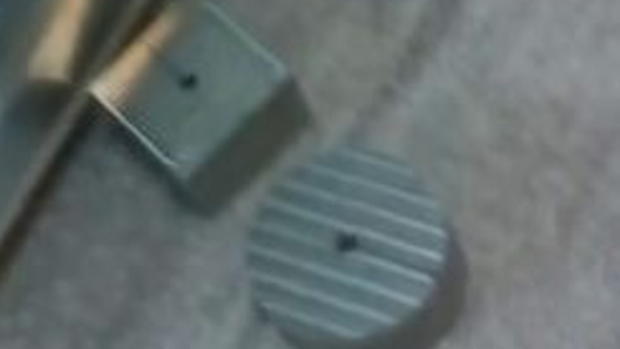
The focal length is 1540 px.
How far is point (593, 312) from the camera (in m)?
0.371
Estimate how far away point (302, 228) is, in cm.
37.2
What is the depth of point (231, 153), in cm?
39.5
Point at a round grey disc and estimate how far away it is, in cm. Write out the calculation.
Location: (355, 261)
Edge pixels: (277, 185), (435, 342)
Size in pixels = √((435 − 277)² + (342 − 185)²) = 223 px
True size ≈ 5.4 cm
Distance from the camera = focal length × true size / size in pixels = 1540 × 5.4 / 223 = 37.3 cm
